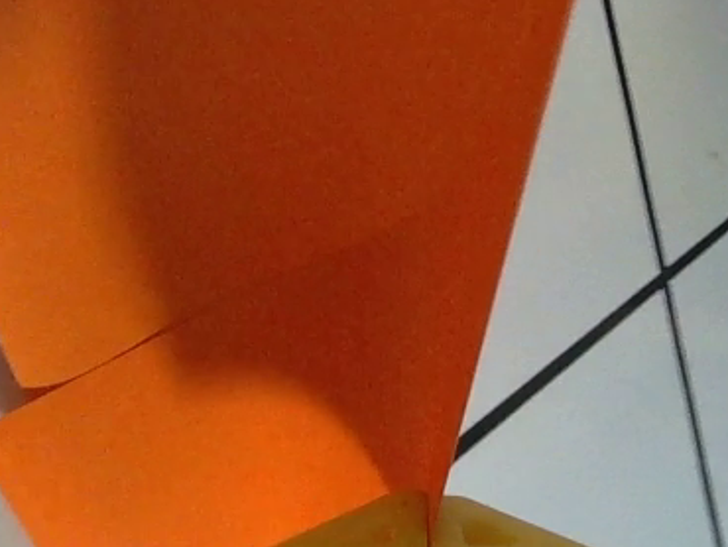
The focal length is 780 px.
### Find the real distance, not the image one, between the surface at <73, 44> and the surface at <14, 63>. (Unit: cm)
0.7 centimetres

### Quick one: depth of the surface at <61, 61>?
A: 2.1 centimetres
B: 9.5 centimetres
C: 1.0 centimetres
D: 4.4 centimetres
B

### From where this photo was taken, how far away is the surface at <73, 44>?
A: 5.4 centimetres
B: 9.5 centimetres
B

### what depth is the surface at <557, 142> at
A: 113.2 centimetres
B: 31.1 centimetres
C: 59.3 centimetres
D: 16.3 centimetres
D

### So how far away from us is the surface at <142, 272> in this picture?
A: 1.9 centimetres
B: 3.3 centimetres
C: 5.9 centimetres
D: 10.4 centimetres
D

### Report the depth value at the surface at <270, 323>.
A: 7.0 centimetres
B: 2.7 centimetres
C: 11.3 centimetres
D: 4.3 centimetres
C

